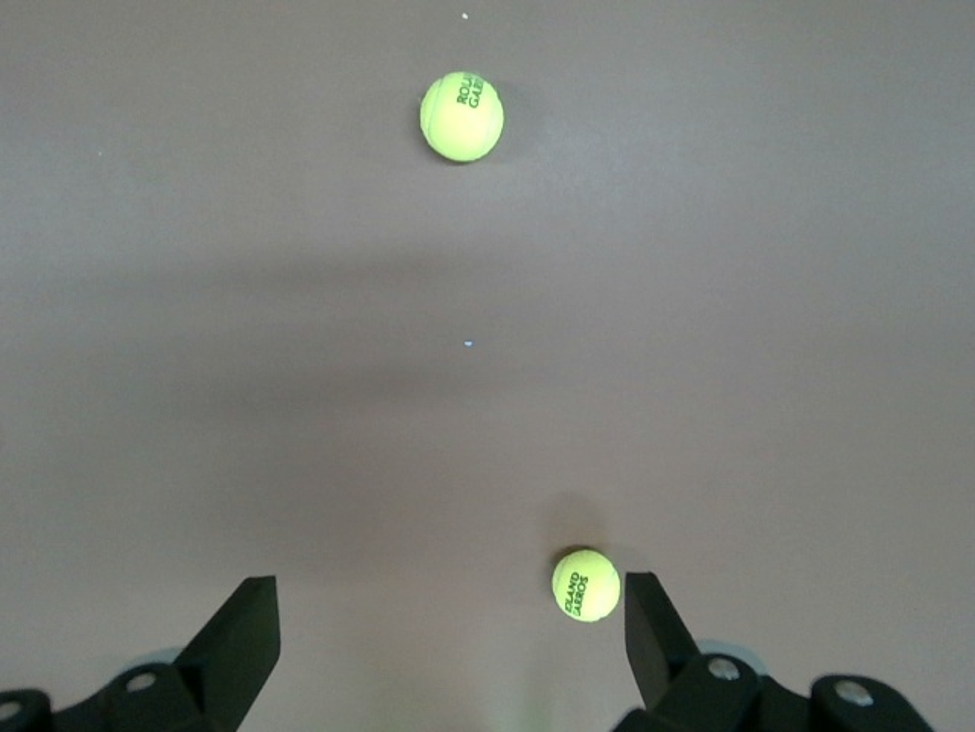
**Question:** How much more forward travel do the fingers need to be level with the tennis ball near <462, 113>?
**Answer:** 321 mm from the fingertips.

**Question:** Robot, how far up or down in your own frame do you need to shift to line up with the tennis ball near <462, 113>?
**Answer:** Roughly 222 mm up.

